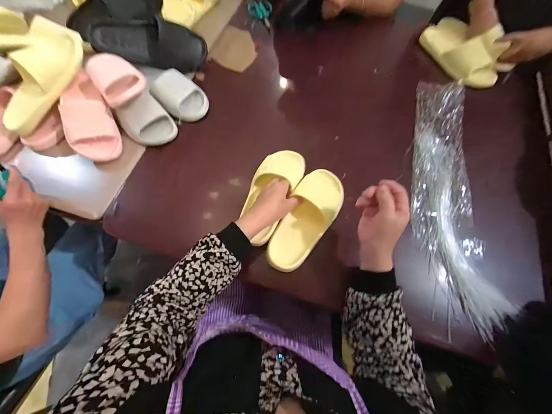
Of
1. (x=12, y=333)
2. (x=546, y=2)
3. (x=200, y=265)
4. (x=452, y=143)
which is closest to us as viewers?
(x=200, y=265)

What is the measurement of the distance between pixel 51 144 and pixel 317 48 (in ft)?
3.008

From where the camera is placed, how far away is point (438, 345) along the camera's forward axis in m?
0.489

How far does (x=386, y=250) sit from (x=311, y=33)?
0.836 m

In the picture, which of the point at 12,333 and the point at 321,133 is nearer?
the point at 12,333

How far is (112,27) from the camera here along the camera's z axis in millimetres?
594

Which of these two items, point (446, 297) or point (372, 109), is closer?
point (446, 297)

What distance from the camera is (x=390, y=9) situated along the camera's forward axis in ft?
2.735

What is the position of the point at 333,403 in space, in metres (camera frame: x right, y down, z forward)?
(0.065, 0.222, 0.266)

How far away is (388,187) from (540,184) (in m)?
0.554

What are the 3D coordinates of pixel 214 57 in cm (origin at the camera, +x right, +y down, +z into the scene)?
(-19.3, -47.0, 73.9)

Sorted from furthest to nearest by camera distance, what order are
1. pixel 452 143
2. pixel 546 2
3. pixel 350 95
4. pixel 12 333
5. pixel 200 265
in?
pixel 350 95 > pixel 546 2 > pixel 452 143 > pixel 12 333 > pixel 200 265

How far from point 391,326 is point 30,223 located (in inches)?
28.54

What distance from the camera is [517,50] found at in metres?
0.685

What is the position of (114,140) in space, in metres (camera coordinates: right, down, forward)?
(-0.401, -0.164, 0.583)

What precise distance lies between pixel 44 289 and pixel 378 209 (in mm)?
690

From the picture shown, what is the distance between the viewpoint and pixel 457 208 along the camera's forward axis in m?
0.493

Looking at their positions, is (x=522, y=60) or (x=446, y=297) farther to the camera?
(x=522, y=60)

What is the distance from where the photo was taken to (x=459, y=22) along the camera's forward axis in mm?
760

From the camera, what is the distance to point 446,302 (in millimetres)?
454

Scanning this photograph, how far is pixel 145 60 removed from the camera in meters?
0.652

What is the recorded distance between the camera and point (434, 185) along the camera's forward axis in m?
0.537

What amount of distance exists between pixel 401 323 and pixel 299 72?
994 millimetres
